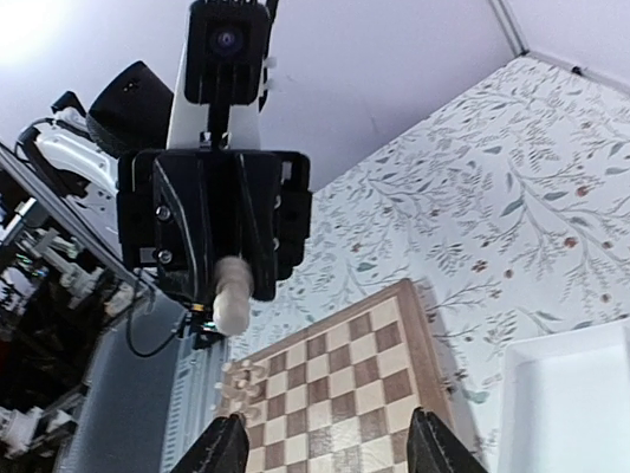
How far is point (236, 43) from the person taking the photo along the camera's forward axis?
0.533 feet

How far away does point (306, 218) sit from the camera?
0.217 meters

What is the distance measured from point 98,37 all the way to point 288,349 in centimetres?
65.5

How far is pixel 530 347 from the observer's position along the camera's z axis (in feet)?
0.989

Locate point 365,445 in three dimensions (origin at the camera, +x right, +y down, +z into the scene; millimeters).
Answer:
(45, 188, 328)

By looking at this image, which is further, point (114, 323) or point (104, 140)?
point (114, 323)

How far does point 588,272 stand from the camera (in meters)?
0.323

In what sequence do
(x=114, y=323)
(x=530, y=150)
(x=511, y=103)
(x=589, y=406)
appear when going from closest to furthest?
1. (x=589, y=406)
2. (x=530, y=150)
3. (x=511, y=103)
4. (x=114, y=323)

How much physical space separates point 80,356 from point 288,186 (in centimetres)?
391.8

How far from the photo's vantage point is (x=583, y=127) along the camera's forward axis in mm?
443

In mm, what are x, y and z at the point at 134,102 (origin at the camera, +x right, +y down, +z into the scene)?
(-116, -85, 231)

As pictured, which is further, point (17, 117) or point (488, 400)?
point (17, 117)

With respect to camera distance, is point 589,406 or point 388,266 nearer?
point 589,406

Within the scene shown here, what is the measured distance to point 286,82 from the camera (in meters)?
0.729

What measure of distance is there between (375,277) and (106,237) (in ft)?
2.111

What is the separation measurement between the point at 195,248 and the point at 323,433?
0.299 meters

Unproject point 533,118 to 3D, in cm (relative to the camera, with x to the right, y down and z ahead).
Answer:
(32.6, -17.4, 52.2)

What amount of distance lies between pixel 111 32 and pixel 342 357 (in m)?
0.688

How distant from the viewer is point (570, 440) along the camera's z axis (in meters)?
0.238

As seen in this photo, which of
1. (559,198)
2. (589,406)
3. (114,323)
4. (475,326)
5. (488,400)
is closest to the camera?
(589,406)

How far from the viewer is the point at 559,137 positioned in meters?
0.460

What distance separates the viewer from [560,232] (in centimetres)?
37.5

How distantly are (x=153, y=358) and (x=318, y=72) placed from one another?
65.1 centimetres
